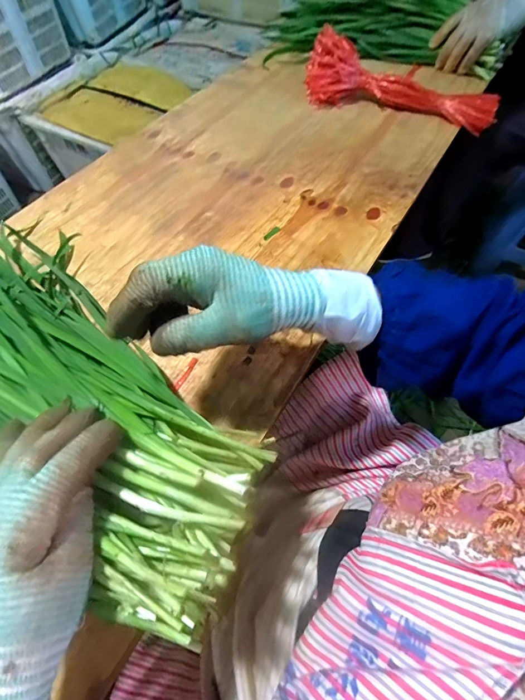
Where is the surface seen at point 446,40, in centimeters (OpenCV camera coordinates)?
(35.5, -59.9, 67.6)

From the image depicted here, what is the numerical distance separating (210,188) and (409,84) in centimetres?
38.7

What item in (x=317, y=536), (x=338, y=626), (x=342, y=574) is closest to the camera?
(x=338, y=626)

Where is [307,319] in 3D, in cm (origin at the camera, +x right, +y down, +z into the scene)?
(3.4, -2.3, 26.3)

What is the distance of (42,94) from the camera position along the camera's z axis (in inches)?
47.67

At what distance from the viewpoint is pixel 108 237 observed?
0.45m

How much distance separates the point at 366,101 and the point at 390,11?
22.1 centimetres

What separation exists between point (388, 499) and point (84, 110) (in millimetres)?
1318

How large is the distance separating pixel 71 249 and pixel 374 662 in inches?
19.39

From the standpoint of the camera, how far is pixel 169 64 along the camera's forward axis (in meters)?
1.30

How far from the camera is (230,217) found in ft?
1.52

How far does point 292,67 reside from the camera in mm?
723

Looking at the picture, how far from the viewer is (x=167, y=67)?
1302 millimetres

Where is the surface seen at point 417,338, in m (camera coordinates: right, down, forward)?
(0.122, -0.009, 0.275)

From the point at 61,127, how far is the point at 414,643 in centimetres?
140.5

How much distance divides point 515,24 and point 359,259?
0.61 meters

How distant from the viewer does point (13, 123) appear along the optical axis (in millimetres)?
1222

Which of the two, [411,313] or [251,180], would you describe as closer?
[411,313]

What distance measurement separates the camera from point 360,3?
67.1cm

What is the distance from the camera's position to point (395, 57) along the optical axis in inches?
27.99

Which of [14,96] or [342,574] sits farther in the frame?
[14,96]

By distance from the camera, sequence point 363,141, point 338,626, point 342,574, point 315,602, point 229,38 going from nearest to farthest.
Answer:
1. point 338,626
2. point 342,574
3. point 315,602
4. point 363,141
5. point 229,38
